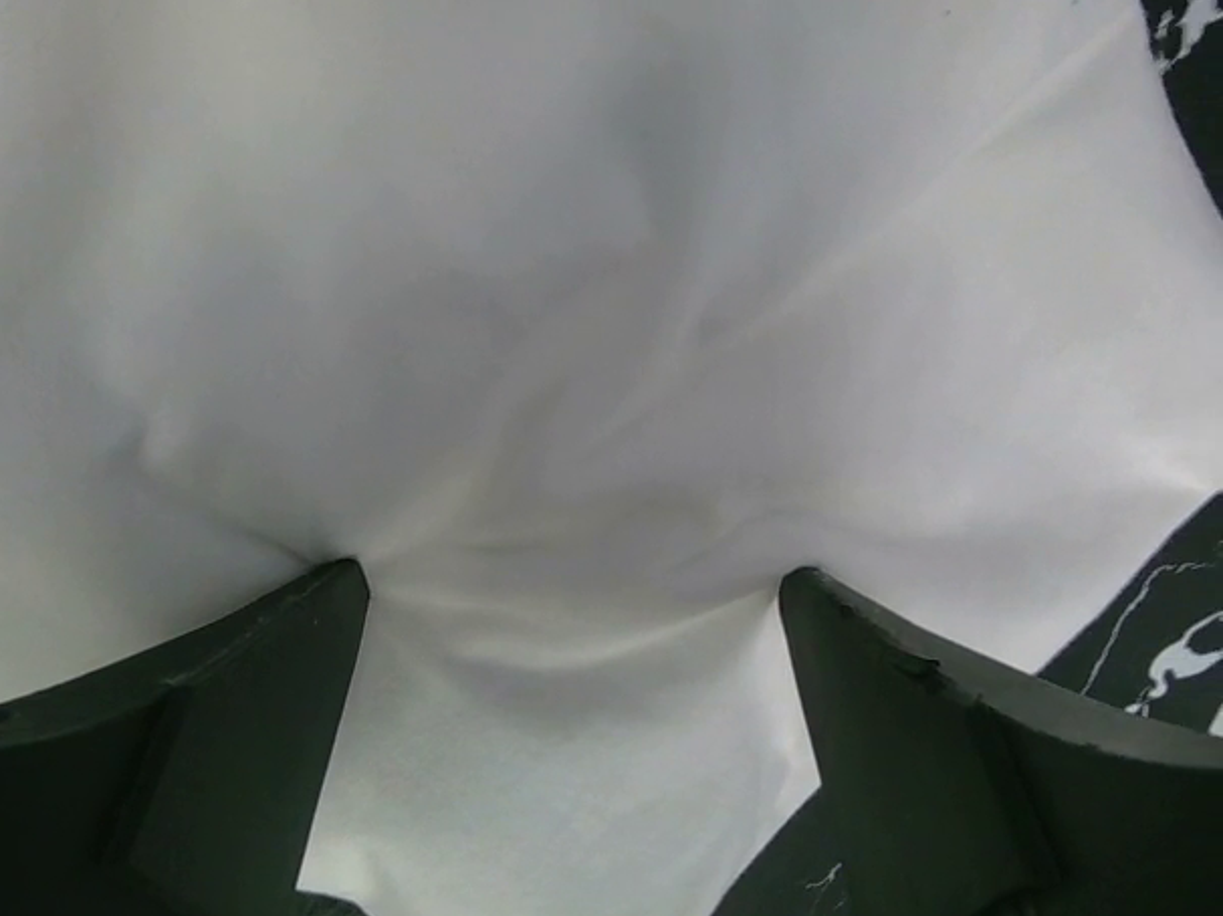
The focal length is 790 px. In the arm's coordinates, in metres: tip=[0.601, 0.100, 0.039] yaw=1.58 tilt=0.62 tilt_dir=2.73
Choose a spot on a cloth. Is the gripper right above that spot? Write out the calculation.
Cloth: at (584, 311)
Going straight down, the gripper lands at: (568, 584)
Error right in the picture ≈ 0.001 m
Error up in the picture ≈ 0.052 m
Picture right, in the arm's axes = (cos(yaw), sin(yaw)) = (cos(1.58), sin(1.58)) = (-0.009, 1.000)
Picture up, in the arm's axes = (-sin(yaw), cos(yaw)) = (-1.000, -0.009)
Move = error right · picture right + error up · picture up = 0.001 · (-0.009, 1.000) + 0.052 · (-1.000, -0.009) = (-0.052, 0.001) m
Goal = tip + move = (0.601, 0.100) + (-0.052, 0.001) = (0.549, 0.101) m
Length of the move = √((-0.052)² + 0.001²) = 0.052 m
Lined up (within 0.02 m)? 0.052 ≥ 0.02, so no
